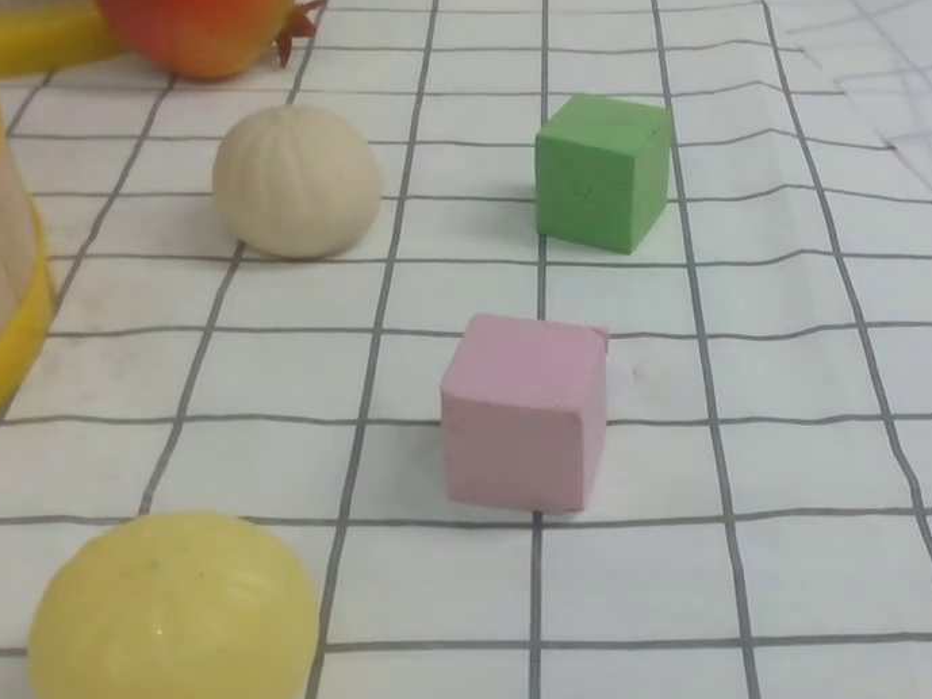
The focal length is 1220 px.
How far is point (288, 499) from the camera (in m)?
0.31
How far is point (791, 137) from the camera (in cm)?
45.5
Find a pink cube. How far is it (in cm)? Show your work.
Location: (526, 372)
Opposite edges: (513, 509), (531, 319)
Apparent size = sqrt((531 - 513)**2 + (509 - 319)**2) = 191 px
Actual size ~ 4.8 cm
Distance from the camera = focal length * actual size / apparent size = 1220 * 4.8 / 191 = 30.7 cm
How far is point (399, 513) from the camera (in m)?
0.31
